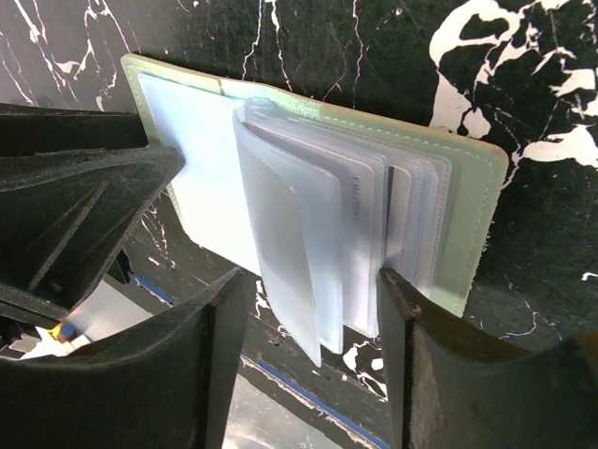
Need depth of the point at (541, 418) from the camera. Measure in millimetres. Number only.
37
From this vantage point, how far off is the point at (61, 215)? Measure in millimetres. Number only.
158
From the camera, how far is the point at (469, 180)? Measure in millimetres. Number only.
113
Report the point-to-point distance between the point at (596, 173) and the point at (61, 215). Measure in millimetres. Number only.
175
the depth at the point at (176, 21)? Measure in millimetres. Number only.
150
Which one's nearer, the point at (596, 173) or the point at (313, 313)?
point at (596, 173)
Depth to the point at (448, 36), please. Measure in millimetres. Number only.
99
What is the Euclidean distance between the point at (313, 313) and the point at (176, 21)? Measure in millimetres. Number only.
120
